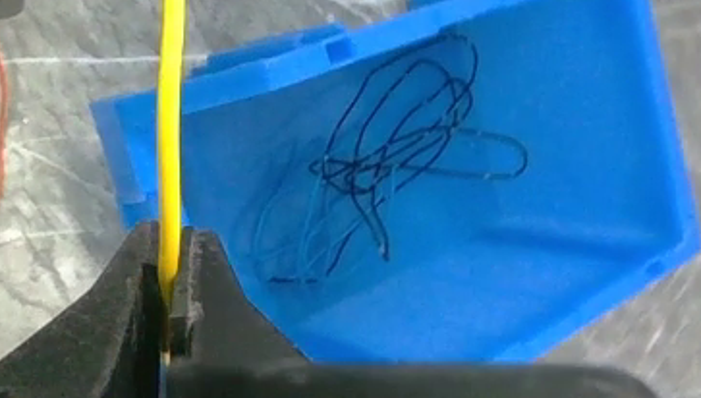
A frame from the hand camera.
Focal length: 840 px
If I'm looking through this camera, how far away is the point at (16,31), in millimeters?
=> Around 336 millimeters
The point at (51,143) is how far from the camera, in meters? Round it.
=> Around 0.35 meters
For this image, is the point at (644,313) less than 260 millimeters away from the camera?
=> No
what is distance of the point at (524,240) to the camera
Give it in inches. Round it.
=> Around 18 inches
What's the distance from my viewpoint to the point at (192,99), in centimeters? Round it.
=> Around 30 centimeters
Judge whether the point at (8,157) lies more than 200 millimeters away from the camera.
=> Yes
